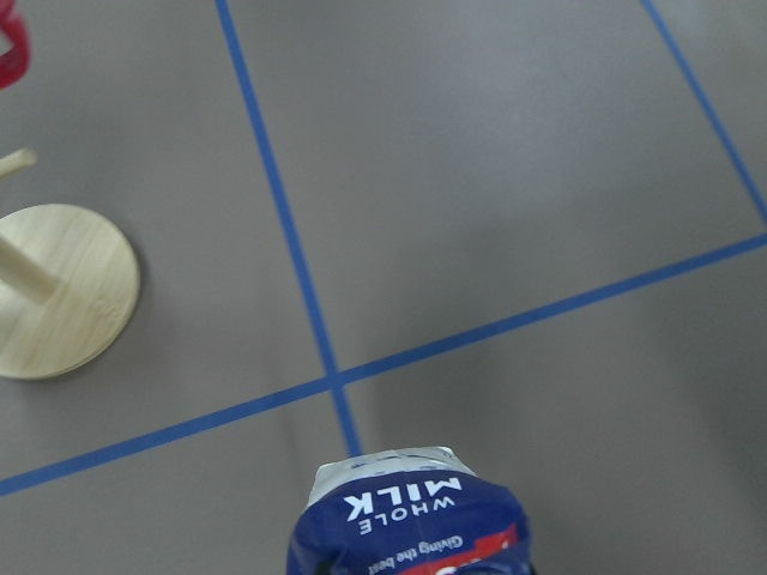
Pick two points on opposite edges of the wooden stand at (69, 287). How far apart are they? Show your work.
Physical span ≈ 12.9 cm
Opposite edges: (69, 205), (69, 370)
Apparent span = 370 - 205 = 165 px
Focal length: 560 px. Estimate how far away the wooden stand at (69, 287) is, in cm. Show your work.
Distance = focal length * physical span / apparent span = 560 * 12.9 / 165 = 43.8 cm
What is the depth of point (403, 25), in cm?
53.6
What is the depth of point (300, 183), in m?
0.47
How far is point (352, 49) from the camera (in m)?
0.52
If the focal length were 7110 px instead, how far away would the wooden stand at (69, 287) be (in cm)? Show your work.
Distance = focal length * physical span / apparent span = 7110 * 12.9 / 165 = 555.9 cm
